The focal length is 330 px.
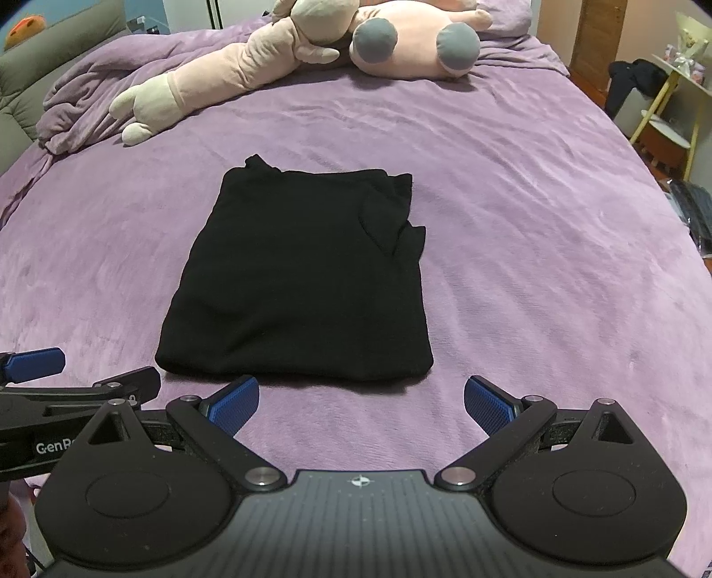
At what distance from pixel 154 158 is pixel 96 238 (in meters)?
0.224

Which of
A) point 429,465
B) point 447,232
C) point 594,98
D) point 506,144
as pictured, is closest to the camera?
point 429,465

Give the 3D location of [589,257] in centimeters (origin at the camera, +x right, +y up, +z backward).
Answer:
(26.3, 5.1, -31.4)

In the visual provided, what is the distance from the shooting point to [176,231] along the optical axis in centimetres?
37.8

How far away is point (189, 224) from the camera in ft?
1.260

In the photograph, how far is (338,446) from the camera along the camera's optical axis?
0.225 meters

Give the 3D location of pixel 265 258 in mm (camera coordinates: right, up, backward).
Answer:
(-85, 38, -289)

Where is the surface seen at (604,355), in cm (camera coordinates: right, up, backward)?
(22.6, -5.1, -24.4)

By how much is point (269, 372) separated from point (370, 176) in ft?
0.829

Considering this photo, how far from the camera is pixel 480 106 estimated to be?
0.532 metres

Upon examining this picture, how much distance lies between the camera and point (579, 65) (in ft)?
7.057

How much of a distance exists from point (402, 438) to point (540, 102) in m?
0.733

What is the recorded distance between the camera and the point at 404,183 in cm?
37.9

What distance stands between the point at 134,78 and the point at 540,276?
105.7 cm

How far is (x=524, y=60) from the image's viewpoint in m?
0.731

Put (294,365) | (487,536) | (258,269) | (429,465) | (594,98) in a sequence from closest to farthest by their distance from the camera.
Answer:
1. (487,536)
2. (429,465)
3. (294,365)
4. (258,269)
5. (594,98)

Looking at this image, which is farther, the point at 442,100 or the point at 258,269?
the point at 442,100

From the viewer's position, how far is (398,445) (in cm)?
22.4

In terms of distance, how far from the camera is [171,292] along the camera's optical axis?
0.319 m

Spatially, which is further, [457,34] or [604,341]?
[457,34]

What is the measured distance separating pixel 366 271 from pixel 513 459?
0.225m

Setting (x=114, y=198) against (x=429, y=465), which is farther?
(x=114, y=198)

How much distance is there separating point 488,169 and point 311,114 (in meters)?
0.334
